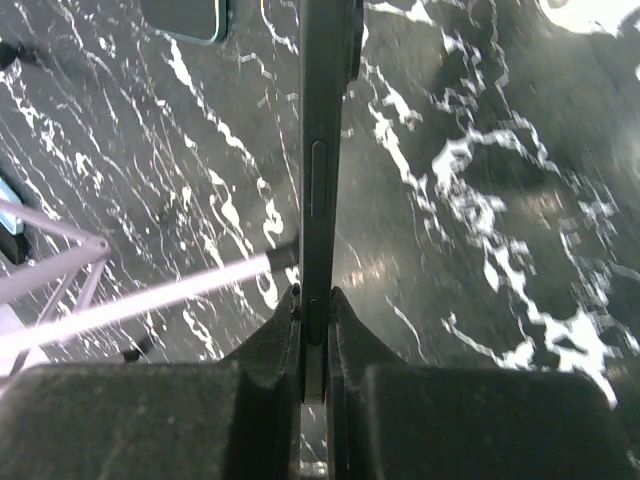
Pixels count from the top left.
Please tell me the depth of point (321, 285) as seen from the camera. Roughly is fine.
Approximately 10 cm.
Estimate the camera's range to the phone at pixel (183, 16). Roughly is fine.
Its depth is about 25 cm.
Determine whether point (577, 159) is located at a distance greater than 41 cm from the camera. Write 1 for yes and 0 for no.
0
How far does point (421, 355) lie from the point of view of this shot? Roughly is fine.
I'd estimate 27 cm.
